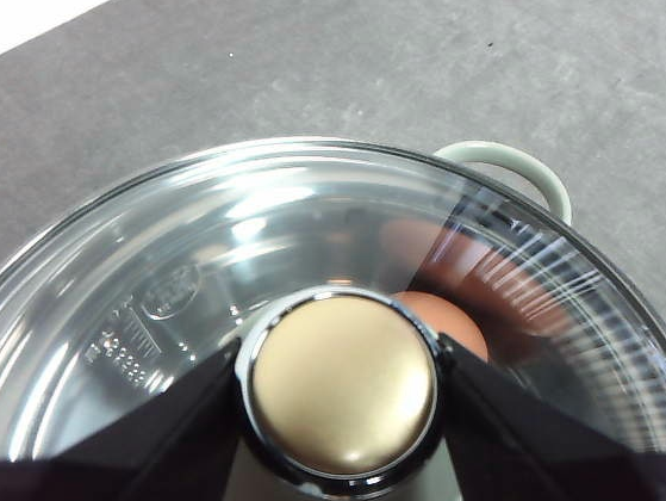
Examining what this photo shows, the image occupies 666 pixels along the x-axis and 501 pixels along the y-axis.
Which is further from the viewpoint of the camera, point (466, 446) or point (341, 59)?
point (341, 59)

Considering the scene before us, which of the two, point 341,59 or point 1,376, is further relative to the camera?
point 341,59

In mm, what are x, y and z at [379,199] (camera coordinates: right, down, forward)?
(19, -21, 224)

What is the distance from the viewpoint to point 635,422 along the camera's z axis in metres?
0.19

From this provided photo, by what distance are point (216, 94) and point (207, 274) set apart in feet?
0.85

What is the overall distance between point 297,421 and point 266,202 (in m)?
0.13

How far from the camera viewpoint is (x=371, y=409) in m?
0.10

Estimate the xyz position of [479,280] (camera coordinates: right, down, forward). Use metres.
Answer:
(0.061, 0.013, 0.225)

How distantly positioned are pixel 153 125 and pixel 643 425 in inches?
14.67

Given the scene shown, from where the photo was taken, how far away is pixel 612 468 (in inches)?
2.50

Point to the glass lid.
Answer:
(166,267)

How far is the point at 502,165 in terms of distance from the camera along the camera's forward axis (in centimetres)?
25.3

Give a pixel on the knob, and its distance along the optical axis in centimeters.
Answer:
(342, 384), 10.6 centimeters

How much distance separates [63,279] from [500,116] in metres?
0.35

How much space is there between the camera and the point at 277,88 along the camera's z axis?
442 millimetres

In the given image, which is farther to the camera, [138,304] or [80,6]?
[80,6]

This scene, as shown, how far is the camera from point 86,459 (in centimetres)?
7.7

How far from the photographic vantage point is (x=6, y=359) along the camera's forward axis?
0.17 meters

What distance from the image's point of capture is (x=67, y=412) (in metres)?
0.19
